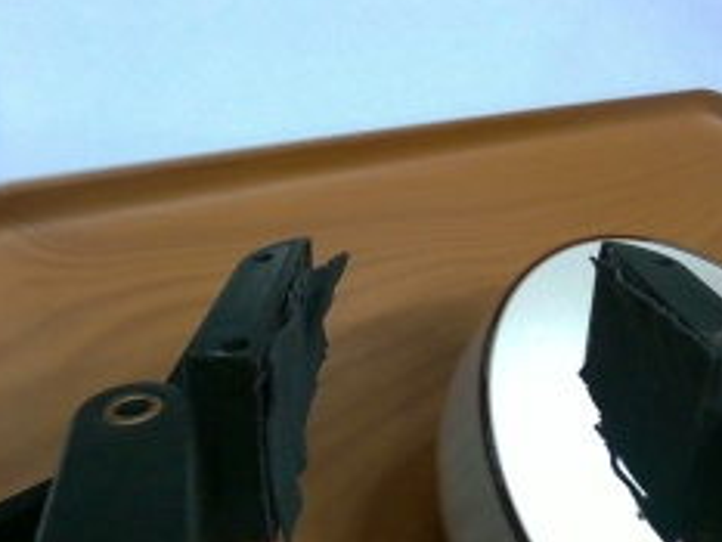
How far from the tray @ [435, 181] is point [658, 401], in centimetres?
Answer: About 17.5cm, straight-line.
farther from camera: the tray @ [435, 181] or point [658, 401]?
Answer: The more distant is the tray @ [435, 181].
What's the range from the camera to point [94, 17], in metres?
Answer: 0.248m.
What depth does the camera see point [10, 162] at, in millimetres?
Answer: I'd say 202mm.
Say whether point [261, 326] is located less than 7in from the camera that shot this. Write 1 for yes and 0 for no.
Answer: 1
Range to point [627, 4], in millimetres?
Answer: It's 402mm away.
